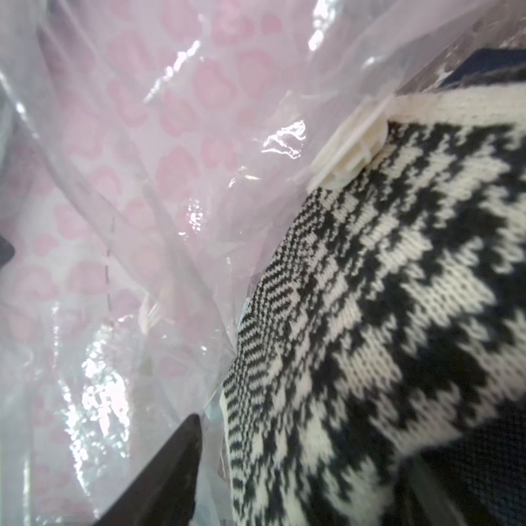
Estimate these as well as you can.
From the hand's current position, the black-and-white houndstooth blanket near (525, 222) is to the right.
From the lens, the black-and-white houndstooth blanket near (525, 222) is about 7 cm away.
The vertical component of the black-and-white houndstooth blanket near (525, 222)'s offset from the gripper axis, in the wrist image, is 7 cm up.
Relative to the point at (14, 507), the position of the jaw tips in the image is higher.
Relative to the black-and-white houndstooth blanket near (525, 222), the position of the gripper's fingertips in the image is lower.
